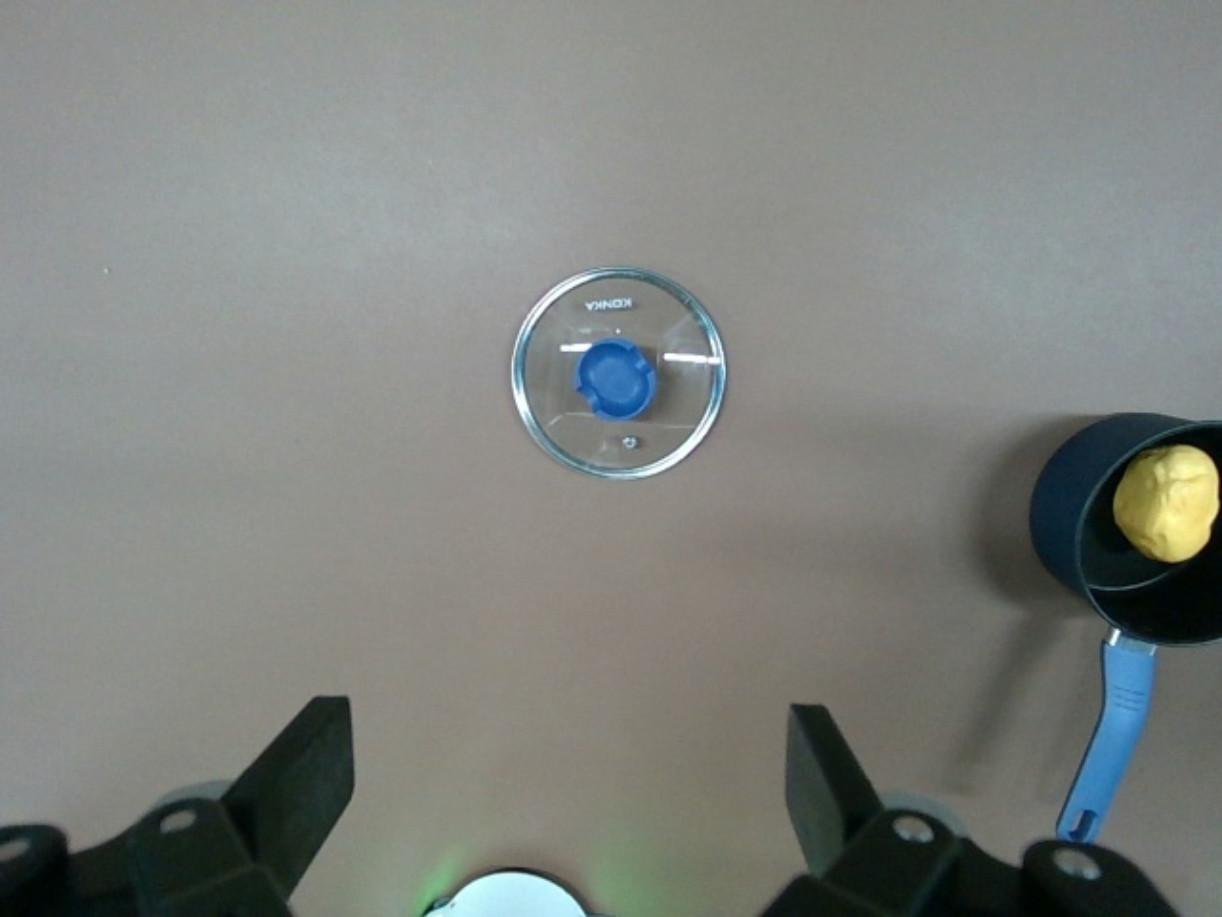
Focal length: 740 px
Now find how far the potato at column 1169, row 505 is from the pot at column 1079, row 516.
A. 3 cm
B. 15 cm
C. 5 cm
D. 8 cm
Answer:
D
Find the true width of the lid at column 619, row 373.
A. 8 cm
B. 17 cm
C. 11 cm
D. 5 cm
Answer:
B
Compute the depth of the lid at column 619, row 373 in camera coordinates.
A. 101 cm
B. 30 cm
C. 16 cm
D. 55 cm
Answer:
D
